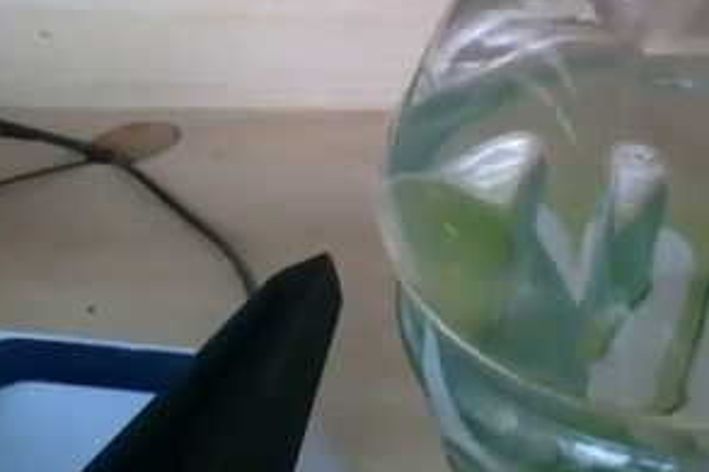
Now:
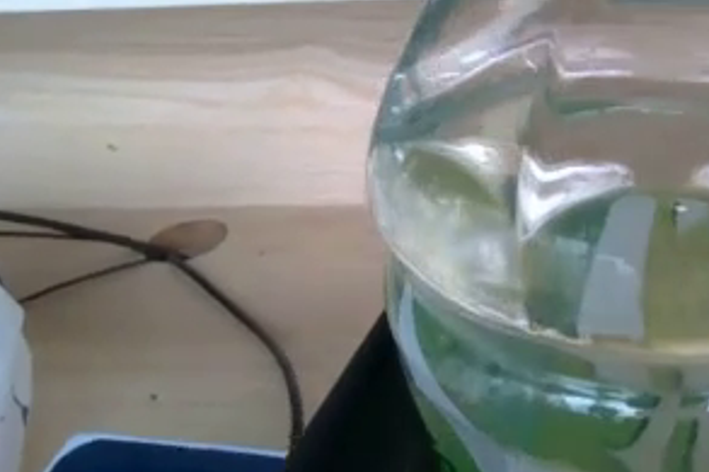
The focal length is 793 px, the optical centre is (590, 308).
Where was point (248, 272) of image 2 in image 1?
[204, 176]
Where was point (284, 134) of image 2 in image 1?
[245, 22]
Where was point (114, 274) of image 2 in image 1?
[50, 176]
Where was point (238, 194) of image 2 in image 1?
[193, 94]
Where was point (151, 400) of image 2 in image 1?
[89, 311]
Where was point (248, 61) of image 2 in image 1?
out of view
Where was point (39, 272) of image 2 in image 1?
out of view
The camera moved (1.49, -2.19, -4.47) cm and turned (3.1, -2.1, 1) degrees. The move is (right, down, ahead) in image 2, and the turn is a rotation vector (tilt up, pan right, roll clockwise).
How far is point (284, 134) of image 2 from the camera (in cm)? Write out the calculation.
Same point in image 1: (245, 22)
Lens distortion: small
Corrected for the turn = (245, 22) rotated by (-3.1, 2.1, -1) degrees = (280, 79)
Disparity in y = 79 - 134 = -55 px
Pixels from centre = 79 - 308 = -229 px
Depth = (focal length × move down - pixels from centre × move ahead) / disparity = (793 × (-2.19) - (-229) × (-4.47)) / (-55) = (-1736.67 - 1023.63) / (-55) = -2760.3 / (-55) = 50.2 cm
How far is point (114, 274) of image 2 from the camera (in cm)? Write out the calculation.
Same point in image 1: (50, 176)
Lens distortion: small
Corrected for the turn = (50, 176) rotated by (-3.1, 2.1, -1) degrees = (93, 231)
Disparity in y = 231 - 274 = -43 px
Pixels from centre = 231 - 308 = -77 px
Depth = (focal length × move down - pixels from centre × move ahead) / disparity = (793 × (-2.19) - (-77) × (-4.47)) / (-43) = (-1736.67 - 344.19) / (-43) = -2080.86 / (-43) = 48.4 cm
